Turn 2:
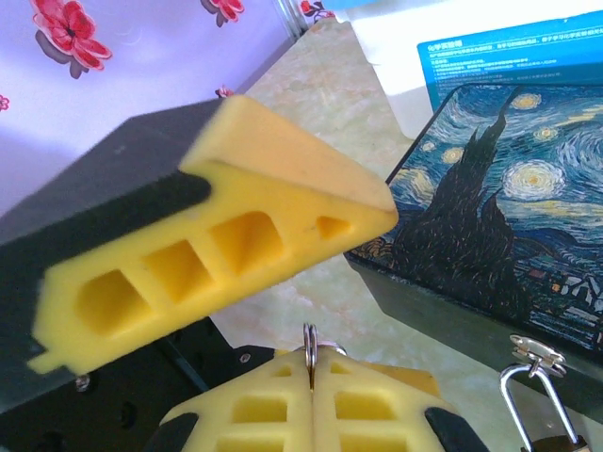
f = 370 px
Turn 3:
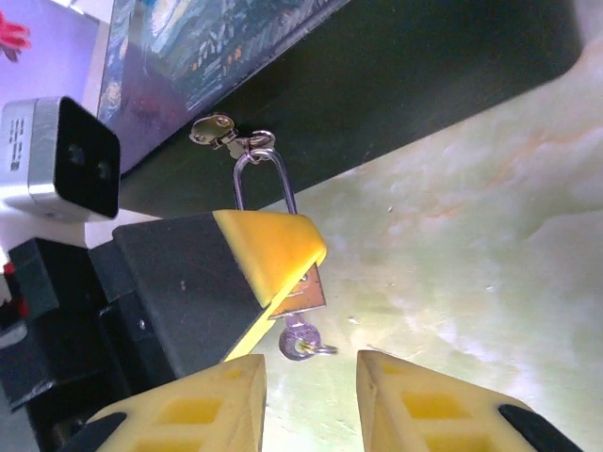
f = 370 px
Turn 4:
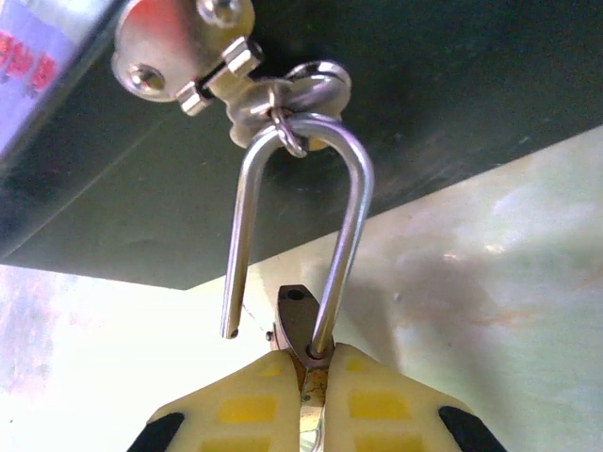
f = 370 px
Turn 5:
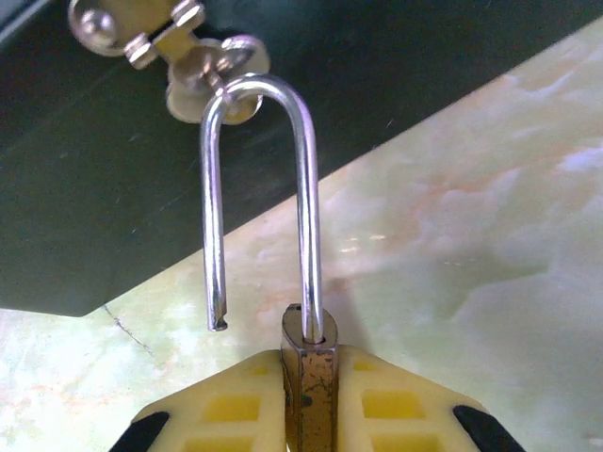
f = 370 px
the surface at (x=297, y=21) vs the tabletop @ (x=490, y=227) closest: The surface at (x=297, y=21)
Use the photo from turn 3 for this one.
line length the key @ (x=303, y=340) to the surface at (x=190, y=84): 4.5 in
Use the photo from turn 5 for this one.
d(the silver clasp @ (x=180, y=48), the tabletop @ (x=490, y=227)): 3.4 in
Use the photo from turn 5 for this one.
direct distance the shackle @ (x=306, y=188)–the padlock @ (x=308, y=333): 1.2 in
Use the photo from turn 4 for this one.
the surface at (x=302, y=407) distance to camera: 3.4 in
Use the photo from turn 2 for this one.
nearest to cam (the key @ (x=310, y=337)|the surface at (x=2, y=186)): The key @ (x=310, y=337)
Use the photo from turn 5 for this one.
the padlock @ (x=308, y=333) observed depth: 3.1 in
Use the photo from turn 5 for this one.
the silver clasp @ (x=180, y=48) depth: 2.8 in
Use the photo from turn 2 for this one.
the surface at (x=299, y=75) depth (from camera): 24.6 in
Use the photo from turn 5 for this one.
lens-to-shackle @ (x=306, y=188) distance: 3.0 in
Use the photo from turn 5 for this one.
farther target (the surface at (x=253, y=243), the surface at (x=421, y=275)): The surface at (x=253, y=243)
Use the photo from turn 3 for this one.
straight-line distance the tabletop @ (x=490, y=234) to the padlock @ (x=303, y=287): 3.0 in
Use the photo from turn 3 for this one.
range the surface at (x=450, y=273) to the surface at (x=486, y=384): 1.7 in
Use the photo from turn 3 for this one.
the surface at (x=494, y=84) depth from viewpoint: 5.4 in
